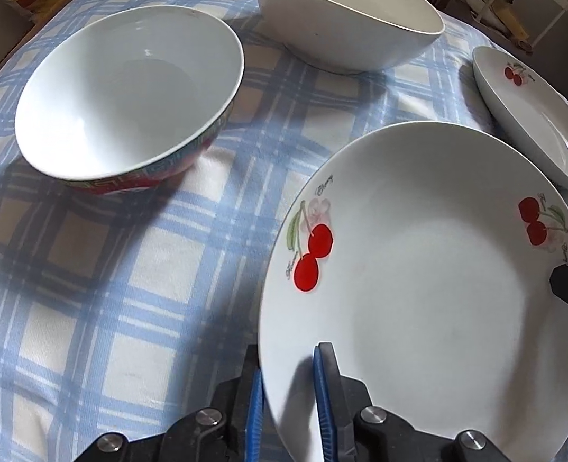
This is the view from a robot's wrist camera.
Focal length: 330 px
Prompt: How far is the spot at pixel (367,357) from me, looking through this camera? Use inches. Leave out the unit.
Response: 5.2

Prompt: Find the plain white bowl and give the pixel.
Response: (343,16)

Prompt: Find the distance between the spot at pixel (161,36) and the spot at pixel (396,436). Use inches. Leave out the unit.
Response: 7.9

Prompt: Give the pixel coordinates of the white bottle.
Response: Can't see any white bottle.

